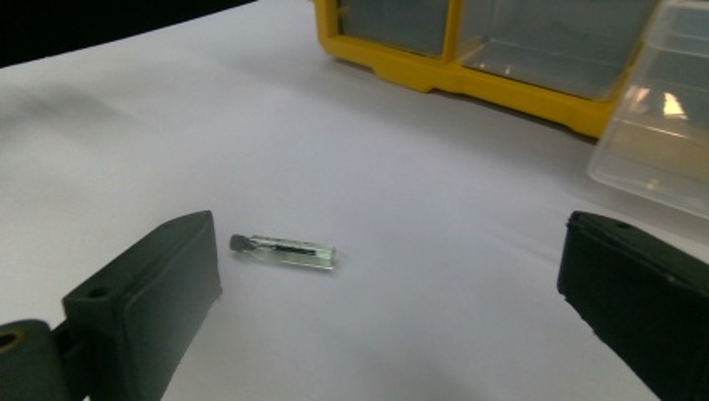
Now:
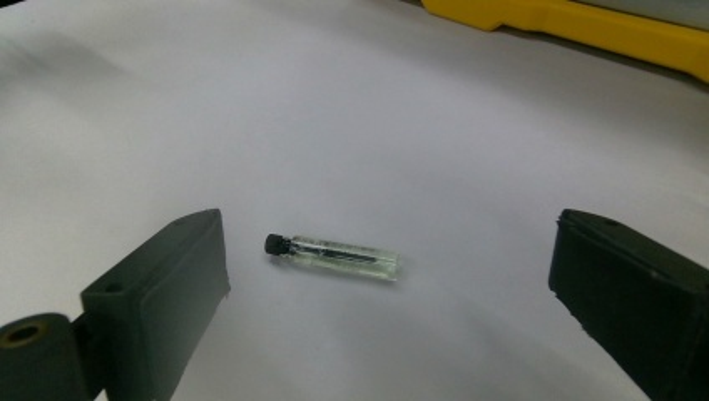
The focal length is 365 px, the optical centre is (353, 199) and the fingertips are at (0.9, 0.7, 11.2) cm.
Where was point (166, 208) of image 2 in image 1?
[153, 217]
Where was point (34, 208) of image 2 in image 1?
[34, 218]
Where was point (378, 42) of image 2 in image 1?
[337, 99]
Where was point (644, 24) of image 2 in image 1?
[531, 89]
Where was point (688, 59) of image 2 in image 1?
[563, 115]
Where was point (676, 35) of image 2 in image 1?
[552, 98]
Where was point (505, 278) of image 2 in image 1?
[421, 267]
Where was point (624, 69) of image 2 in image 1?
[523, 122]
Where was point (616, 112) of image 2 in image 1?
[514, 152]
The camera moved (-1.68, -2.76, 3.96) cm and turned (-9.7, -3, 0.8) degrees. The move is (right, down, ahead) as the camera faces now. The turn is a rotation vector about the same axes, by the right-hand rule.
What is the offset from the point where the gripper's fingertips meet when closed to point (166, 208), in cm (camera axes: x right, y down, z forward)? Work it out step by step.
In image 1: (153, 217)
Lens distortion: small
Without the rotation = (153, 217) rotated by (9.7, 3, -0.8) degrees = (176, 158)
Shift in y = 158 − 208 = -50 px
Pixels from centre = 158 − 199 = -41 px
Depth = (focal length × move down − pixels from centre × move ahead) / shift = (365 × (-2.76) − (-41) × 3.96) / (-50) = (-1007.4 − (-162.36)) / (-50) = -845.04 / (-50) = 16.9 cm
Right of the camera = (x − centre x) × depth / focal length = (166 − 353) × 16.9 / 365 = -8.7 cm
Down from the camera = (y − centre y) × depth / focal length = (208 − 199) × 16.9 / 365 = 0.4 cm
Offset = (right, down, depth) − fingertips = (-8.7, 0.4, 16.9) − (0.9, 0.7, 11.2) = (-9.6, -0.3, 5.7) cm
Between the fingers? no
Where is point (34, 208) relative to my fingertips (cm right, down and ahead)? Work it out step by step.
In image 1: (34, 218)
Lens distortion: small
Without the rotation = (34, 218) rotated by (9.7, 3, -0.8) degrees = (65, 161)
Shift in y = 161 − 208 = -47 px
Pixels from centre = 161 − 199 = -38 px
Depth = (focal length × move down − pixels from centre × move ahead) / shift = (365 × (-2.76) − (-38) × 3.96) / (-47) = (-1007.4 − (-150.48)) / (-47) = -856.92 / (-47) = 18.2 cm
Right of the camera ≈ -16.1 cm
Down from the camera ≈ 0.4 cm
Offset = (right, down, depth) − fingertips = (-16.1, 0.4, 18.2) − (0.9, 0.7, 11.2) = (-17.0, -0.3, 7.0) cm
Between the fingers? no
